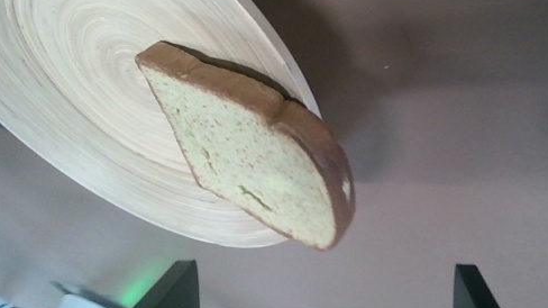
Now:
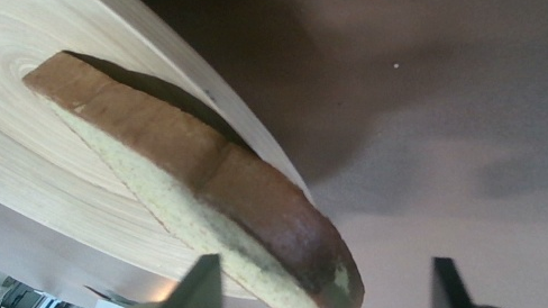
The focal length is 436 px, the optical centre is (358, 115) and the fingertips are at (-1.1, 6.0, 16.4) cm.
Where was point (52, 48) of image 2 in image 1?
[152, 39]
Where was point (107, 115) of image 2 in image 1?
[206, 80]
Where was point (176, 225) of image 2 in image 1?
[221, 169]
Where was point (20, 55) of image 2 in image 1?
[122, 42]
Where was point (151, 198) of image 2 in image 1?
[207, 147]
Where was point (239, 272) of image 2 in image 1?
[267, 201]
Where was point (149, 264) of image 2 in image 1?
[167, 223]
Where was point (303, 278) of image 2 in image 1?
[327, 178]
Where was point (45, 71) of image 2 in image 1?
[152, 52]
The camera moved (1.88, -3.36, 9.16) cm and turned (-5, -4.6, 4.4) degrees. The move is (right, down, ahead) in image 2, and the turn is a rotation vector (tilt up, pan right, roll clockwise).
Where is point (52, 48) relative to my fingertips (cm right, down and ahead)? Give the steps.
In image 1: (152, 39)
Lens distortion: small
Corrected for the turn = (152, 39) rotated by (5, 4.6, -4.4) degrees = (184, 17)
Shift in x = 184 - 52 = 132 px
Pixels from centre = 184 - 358 = -174 px
Depth = (focal length * move right - pixels from centre * move ahead) / shift = (436 * 1.88 - (-174) * 9.16) / 132 = (819.68 - (-1593.84)) / 132 = 2413.52 / 132 = 18.3 cm
Right of the camera: about -13.0 cm
Down from the camera: about -2.8 cm
From the fingertips = (right, down, depth) - fingertips = (-13.0, -2.8, 18.3) - (-1.1, 6.0, 16.4) = (-11.9, -8.8, 1.9) cm
Is that point where the fingertips would close? no
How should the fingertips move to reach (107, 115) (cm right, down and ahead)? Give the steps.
In image 1: (206, 80)
Lens distortion: small
Corrected for the turn = (206, 80) rotated by (5, 4.6, -4.4) degrees = (239, 53)
Shift in x = 239 - 107 = 132 px
Pixels from centre = 239 - 358 = -119 px
Depth = (focal length * move right - pixels from centre * move ahead) / shift = (436 * 1.88 - (-119) * 9.16) / 132 = (819.68 - (-1090.04)) / 132 = 1909.72 / 132 = 14.5 cm
Right of the camera: about -8.5 cm
Down from the camera: about 0.0 cm
From the fingertips = (right, down, depth) - fingertips = (-8.5, 0.0, 14.5) - (-1.1, 6.0, 16.4) = (-7.4, -6.0, -1.9) cm
Is that point where the fingertips would close? no
